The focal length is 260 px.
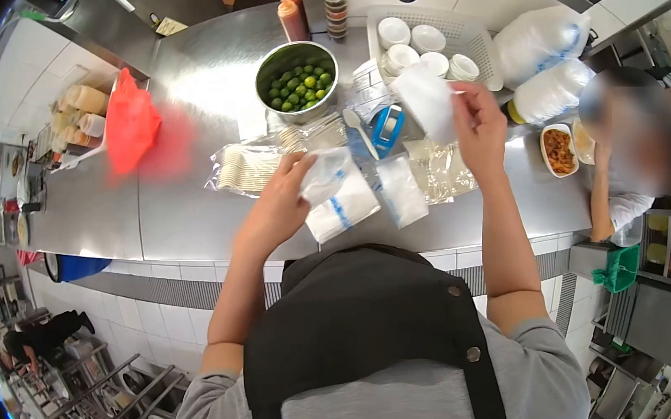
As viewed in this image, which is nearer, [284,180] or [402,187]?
[284,180]

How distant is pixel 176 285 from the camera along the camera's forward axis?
1507 millimetres

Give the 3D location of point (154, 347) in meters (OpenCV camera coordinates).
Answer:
(-1.539, 1.129, 1.530)

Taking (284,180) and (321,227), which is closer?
(284,180)

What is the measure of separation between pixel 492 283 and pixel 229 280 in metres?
0.41

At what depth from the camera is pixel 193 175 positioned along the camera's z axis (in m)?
0.58

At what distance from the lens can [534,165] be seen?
564 millimetres

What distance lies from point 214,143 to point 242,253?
37.5 centimetres

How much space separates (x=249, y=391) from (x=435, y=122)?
1.266 ft

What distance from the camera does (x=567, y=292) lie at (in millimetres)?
1389

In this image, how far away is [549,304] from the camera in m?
1.42

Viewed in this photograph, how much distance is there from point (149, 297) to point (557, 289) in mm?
3200

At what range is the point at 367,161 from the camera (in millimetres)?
566

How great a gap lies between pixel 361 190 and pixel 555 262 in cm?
188.5

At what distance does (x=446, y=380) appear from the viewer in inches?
6.71

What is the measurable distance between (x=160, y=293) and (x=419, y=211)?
73.34 inches

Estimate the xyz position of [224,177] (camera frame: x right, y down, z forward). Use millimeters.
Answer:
(-265, -76, 575)

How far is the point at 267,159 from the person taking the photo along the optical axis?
562 mm

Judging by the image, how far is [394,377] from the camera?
0.18 m

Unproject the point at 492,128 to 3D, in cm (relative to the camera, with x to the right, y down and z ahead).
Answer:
(18.9, -10.0, 26.2)
